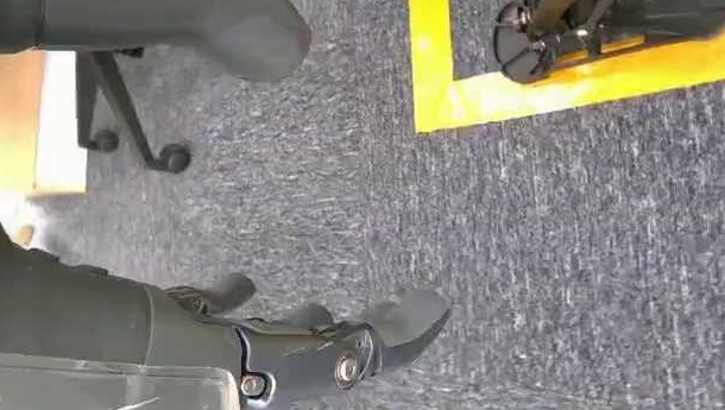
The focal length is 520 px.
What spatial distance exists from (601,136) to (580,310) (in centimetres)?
19.0

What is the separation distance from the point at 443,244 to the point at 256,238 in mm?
383

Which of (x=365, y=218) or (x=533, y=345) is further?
(x=365, y=218)

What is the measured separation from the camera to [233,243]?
0.973 m

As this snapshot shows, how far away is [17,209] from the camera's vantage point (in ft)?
5.541

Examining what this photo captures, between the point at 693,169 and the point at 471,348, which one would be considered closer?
the point at 693,169

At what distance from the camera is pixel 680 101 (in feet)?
1.743

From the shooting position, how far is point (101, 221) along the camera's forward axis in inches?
52.36

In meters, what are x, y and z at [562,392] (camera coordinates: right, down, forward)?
(0.217, 0.205, 0.597)

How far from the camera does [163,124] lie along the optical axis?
1134 millimetres

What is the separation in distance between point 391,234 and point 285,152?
10.29 inches

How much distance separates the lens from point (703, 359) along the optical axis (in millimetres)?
522

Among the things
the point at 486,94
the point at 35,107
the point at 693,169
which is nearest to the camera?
the point at 693,169

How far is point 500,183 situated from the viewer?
0.643 metres

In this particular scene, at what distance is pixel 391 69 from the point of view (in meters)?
0.750

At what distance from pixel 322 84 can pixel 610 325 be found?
52.8 centimetres

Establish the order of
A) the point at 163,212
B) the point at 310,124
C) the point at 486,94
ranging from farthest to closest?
the point at 163,212 > the point at 310,124 > the point at 486,94

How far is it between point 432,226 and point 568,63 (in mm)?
257

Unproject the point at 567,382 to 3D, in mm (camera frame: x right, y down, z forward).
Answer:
(221, 193, 595)

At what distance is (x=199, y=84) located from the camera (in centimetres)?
105.2

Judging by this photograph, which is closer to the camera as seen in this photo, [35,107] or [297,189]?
[297,189]

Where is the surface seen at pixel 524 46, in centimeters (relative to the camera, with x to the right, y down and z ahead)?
(18.6, -18.3, 60.7)

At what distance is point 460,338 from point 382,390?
152 millimetres
